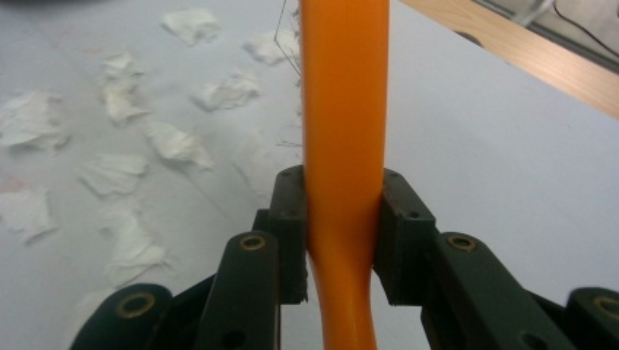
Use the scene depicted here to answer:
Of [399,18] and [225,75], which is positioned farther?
[399,18]

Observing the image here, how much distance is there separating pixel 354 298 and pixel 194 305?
4.5 centimetres

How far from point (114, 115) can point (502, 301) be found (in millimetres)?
286

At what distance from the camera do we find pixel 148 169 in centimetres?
23.4

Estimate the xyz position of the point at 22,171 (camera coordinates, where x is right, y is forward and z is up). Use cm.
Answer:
(-21.0, 23.1, 0.2)

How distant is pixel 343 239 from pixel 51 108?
11.35 inches

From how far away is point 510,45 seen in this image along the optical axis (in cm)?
35.5

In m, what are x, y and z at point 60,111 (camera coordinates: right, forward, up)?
(-0.204, 0.258, 0.052)

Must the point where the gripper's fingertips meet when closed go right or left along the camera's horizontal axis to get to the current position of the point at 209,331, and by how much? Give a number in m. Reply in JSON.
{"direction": "left", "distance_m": 0.024}

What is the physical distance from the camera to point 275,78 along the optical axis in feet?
0.938

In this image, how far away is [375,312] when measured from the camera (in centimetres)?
19.7

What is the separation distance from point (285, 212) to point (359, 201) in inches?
0.82

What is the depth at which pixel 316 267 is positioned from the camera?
0.303 feet

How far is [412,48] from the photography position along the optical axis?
31.4 cm

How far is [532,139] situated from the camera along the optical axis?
268mm

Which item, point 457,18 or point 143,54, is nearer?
point 143,54

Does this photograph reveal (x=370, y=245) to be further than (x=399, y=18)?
No

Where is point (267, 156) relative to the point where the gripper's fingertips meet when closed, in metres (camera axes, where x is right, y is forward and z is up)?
(-0.041, 0.133, 0.020)

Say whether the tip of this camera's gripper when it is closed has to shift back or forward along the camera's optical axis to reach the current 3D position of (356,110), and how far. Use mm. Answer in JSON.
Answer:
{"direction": "back", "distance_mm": 32}

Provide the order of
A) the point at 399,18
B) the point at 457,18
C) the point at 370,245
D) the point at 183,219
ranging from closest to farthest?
the point at 370,245, the point at 183,219, the point at 399,18, the point at 457,18

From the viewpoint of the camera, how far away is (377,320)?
0.196 m

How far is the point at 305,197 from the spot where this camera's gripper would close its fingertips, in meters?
0.026

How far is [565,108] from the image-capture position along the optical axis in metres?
0.287

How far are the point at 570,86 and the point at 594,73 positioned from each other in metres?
0.043

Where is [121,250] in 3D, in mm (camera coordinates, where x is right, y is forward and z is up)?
(-122, 206, -49)

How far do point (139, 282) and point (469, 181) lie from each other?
24.4 centimetres

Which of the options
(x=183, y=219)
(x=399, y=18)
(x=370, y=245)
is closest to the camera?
(x=370, y=245)
